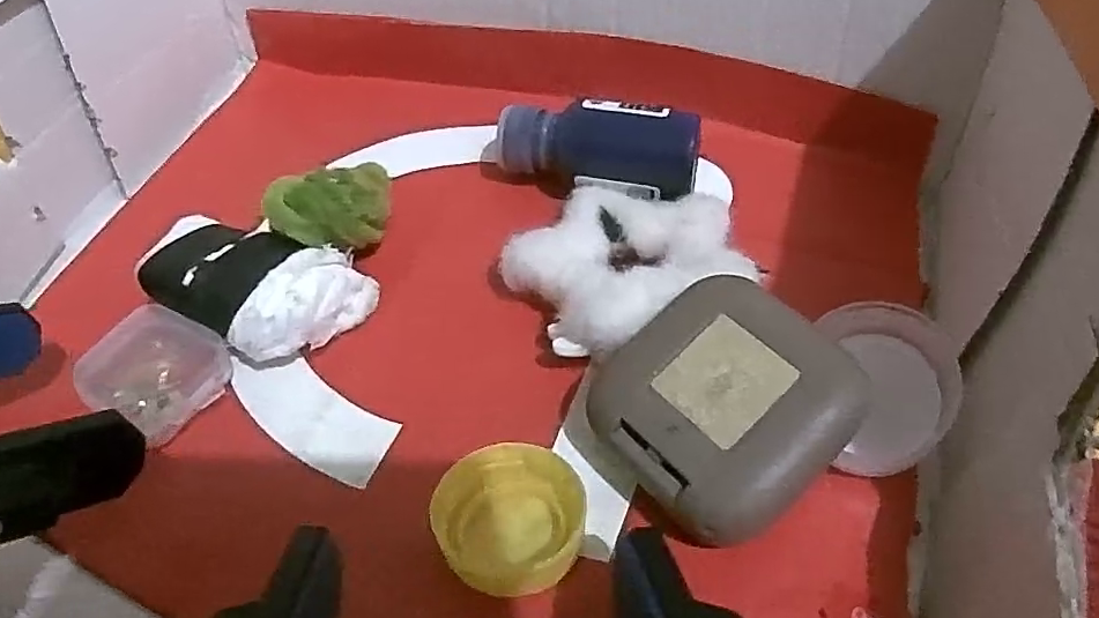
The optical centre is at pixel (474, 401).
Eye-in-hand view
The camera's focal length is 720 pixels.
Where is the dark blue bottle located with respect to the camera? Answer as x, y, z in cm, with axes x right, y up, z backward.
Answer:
3.5, 6.0, -18.9
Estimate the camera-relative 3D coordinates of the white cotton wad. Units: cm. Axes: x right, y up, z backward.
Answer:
3.5, 2.1, -16.5
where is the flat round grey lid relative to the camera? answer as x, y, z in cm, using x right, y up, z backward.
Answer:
9.8, -0.5, -14.4
